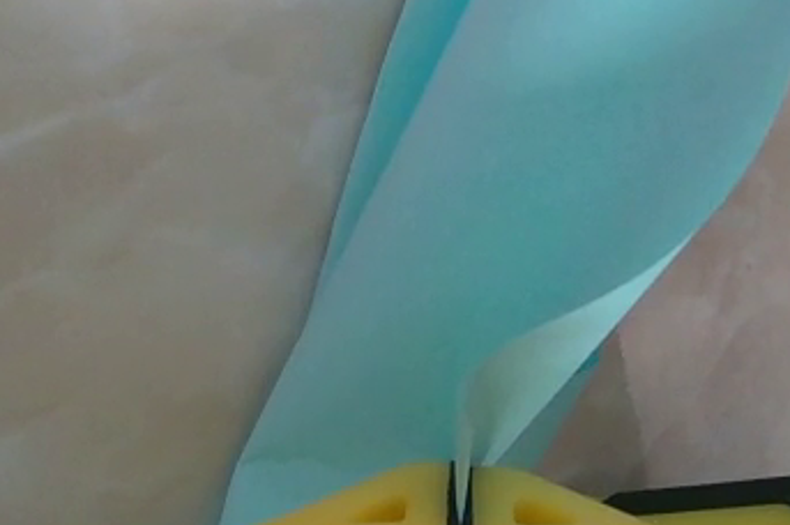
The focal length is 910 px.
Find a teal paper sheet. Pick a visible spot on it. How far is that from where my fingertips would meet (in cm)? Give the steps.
Where the fingertips would meet: pixel (462, 511), depth: about 9.4 cm
Teal paper sheet: pixel (590, 63), depth: about 10.9 cm
Forward = object depth - fingertip depth = 10.9 - 9.4 = 1.5 cm
Right of the fingertips: about 1.5 cm
Down from the fingertips: about -4.8 cm
Straight-line distance = sqrt(forward^2 + right^2 + down^2) = sqrt(1.5^2 + 1.5^2 + (-4.8)^2) = 5.2 cm
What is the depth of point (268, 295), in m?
0.104
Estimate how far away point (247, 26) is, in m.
0.100
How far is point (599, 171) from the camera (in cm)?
11.1
